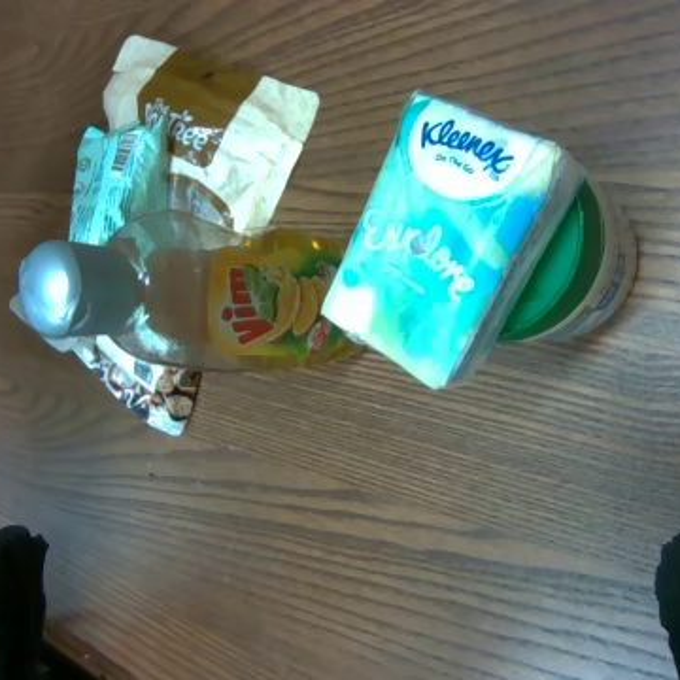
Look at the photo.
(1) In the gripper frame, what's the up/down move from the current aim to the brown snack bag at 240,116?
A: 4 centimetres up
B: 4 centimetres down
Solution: A
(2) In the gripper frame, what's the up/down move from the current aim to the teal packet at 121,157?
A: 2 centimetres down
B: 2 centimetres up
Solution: B
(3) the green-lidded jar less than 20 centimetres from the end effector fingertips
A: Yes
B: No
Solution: A
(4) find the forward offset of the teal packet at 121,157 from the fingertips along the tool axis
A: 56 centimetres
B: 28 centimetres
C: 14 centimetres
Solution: B
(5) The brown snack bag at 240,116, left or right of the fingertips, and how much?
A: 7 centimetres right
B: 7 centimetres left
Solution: B
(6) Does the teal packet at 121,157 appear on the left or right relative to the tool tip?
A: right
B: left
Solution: B
